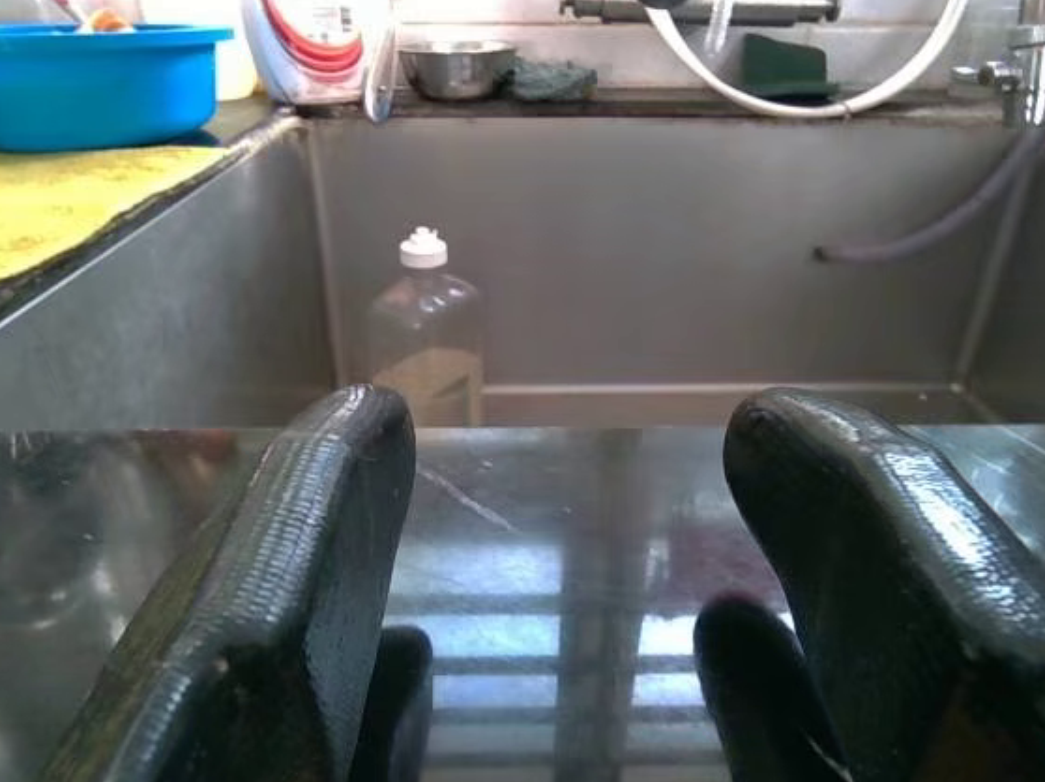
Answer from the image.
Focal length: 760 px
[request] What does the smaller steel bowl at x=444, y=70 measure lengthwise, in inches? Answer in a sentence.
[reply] The overall length of the smaller steel bowl at x=444, y=70 works out to 2.9 inches.
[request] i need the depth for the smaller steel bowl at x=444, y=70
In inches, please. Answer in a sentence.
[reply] From where the picture was taken, the smaller steel bowl at x=444, y=70 is about 20.0 inches away.
